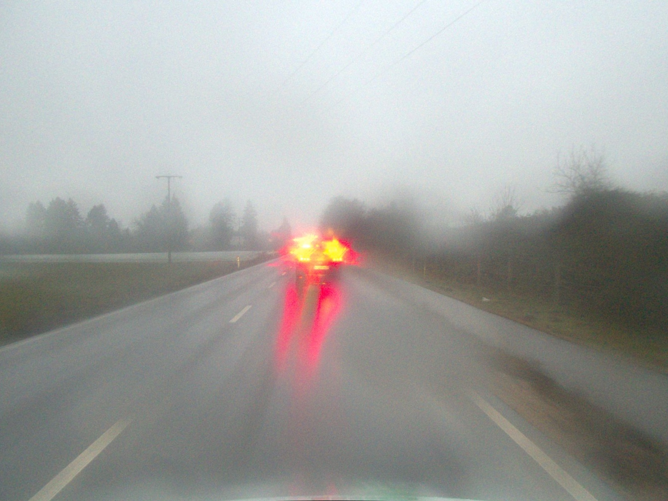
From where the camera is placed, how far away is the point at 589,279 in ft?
61.1

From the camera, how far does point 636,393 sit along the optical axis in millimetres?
8394

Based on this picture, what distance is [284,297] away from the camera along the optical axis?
72.3 feet

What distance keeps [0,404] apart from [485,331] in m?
10.3

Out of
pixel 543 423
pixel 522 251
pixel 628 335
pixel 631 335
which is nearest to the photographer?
pixel 543 423

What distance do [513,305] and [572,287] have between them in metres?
3.08

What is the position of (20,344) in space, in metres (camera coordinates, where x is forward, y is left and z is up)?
(11.52, 5.37, -1.54)

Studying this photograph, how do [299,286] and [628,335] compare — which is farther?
[299,286]

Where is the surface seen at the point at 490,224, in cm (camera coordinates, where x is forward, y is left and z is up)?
(5676, -1319, 205)

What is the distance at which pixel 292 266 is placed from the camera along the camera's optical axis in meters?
22.1

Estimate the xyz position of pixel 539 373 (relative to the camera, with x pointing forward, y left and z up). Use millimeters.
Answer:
(8914, -2704, -1541)

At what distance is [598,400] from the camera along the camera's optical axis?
7.49 meters

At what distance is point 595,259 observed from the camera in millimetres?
19521

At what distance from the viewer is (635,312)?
48.9ft

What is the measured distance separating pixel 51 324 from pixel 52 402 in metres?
9.31

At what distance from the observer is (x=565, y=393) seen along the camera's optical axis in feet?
26.1

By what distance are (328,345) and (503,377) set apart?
543 inches

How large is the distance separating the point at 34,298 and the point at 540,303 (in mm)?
29106

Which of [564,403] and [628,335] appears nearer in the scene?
[564,403]

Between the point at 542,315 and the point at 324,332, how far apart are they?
7.28 metres

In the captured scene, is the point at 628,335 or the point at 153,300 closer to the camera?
the point at 628,335

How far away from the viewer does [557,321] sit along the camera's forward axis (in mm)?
16183

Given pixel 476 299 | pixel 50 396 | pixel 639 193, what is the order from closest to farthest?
pixel 50 396
pixel 476 299
pixel 639 193
